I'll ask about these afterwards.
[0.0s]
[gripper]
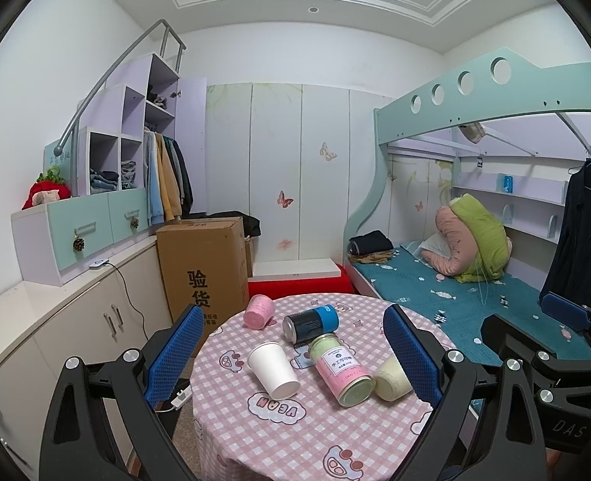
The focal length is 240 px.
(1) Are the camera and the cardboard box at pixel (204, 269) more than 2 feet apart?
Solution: Yes
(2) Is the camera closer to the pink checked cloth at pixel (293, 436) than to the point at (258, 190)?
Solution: Yes
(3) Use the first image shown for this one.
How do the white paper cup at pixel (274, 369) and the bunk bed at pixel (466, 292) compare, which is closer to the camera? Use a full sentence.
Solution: Checking the white paper cup at pixel (274, 369) against the bunk bed at pixel (466, 292), the one with less depth is the white paper cup.
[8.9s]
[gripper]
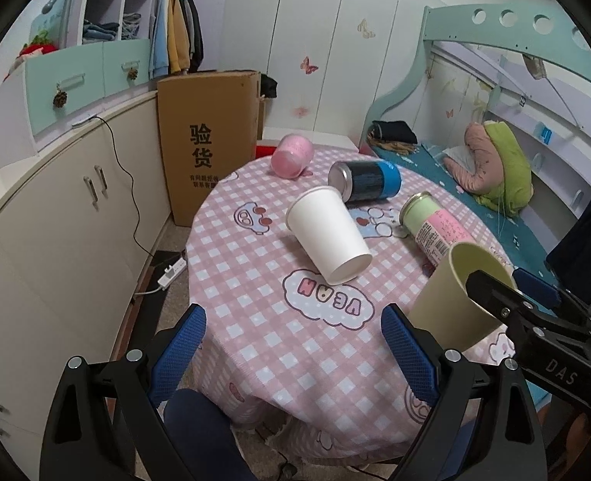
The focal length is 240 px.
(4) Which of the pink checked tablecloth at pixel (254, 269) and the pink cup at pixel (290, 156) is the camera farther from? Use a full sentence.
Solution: Of the pink checked tablecloth at pixel (254, 269) and the pink cup at pixel (290, 156), the one sitting further away is the pink cup.
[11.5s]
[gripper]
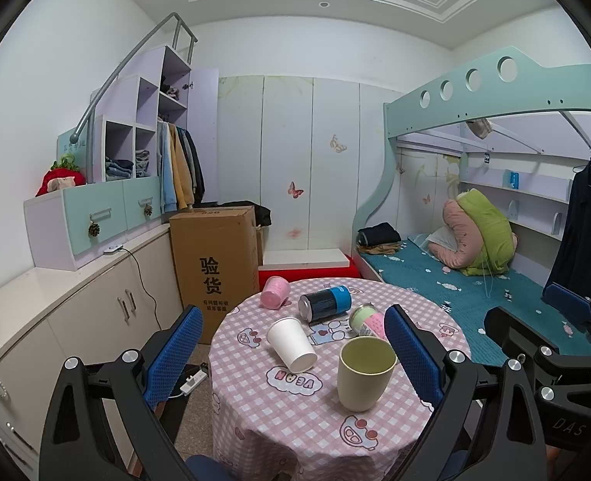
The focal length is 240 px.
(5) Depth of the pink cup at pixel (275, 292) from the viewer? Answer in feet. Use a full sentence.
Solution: The pink cup at pixel (275, 292) lies at roughly 1.9 feet from the camera.
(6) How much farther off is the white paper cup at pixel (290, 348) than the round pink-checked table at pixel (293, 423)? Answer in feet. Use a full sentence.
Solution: In this image, the white paper cup at pixel (290, 348) is behind the round pink-checked table at pixel (293, 423) by roughly 0.3 feet.
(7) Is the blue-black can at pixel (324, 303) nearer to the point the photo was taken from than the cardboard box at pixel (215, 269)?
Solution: Yes
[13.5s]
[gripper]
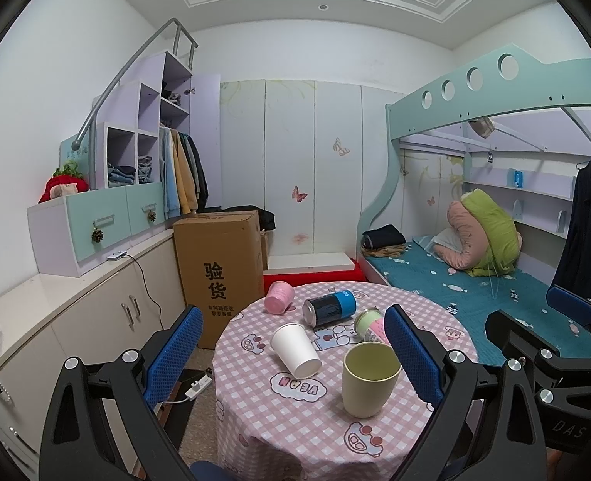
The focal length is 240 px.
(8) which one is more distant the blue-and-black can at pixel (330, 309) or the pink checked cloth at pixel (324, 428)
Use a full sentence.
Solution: Ranking the blue-and-black can at pixel (330, 309) and the pink checked cloth at pixel (324, 428) by depth, the farther comes out as the blue-and-black can.
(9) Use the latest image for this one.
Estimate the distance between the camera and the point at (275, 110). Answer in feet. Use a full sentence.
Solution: The camera sees the point at (275, 110) at a depth of 5.5 feet.
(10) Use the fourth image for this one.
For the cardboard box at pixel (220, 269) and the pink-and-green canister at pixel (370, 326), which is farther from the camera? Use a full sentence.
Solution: For the cardboard box at pixel (220, 269) versus the pink-and-green canister at pixel (370, 326), the deeper object is the cardboard box.
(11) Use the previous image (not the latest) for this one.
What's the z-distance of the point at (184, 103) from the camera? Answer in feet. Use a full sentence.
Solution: The camera is separated from the point at (184, 103) by 4.9 feet.
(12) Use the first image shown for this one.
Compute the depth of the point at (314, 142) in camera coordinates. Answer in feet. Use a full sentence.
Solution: Looking through the camera, the point at (314, 142) is about 5.8 feet away.
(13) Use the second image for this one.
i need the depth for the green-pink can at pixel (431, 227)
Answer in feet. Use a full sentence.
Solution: The green-pink can at pixel (431, 227) lies at roughly 0.9 feet from the camera.
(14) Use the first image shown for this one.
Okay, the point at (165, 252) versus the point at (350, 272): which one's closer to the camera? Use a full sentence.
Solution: Depth-wise, of the point at (165, 252) and the point at (350, 272), the nearer is the point at (165, 252).
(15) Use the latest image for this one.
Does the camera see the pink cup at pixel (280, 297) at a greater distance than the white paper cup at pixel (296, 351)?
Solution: Yes
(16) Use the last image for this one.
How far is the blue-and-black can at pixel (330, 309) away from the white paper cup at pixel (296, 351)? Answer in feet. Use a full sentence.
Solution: From the blue-and-black can at pixel (330, 309) to the white paper cup at pixel (296, 351) it is 0.5 feet.
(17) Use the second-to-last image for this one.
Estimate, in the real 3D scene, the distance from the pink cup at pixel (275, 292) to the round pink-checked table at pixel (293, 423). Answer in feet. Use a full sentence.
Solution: In the real scene, the pink cup at pixel (275, 292) and the round pink-checked table at pixel (293, 423) are separated by 1.1 feet, point to point.
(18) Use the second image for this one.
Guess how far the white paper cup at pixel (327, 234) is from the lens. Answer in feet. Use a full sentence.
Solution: Looking through the camera, the white paper cup at pixel (327, 234) is about 0.8 feet away.
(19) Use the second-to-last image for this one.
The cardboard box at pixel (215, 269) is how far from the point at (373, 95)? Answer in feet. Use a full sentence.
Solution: The distance separating the point at (373, 95) and the cardboard box at pixel (215, 269) is roughly 6.0 feet.
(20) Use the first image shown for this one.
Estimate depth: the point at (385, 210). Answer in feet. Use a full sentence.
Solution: The estimated depth of the point at (385, 210) from the camera is 6.4 feet.
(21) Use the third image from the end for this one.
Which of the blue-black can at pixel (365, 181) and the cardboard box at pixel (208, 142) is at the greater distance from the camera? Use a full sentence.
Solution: Measured from the camera, the farther of the blue-black can at pixel (365, 181) and the cardboard box at pixel (208, 142) is the cardboard box.
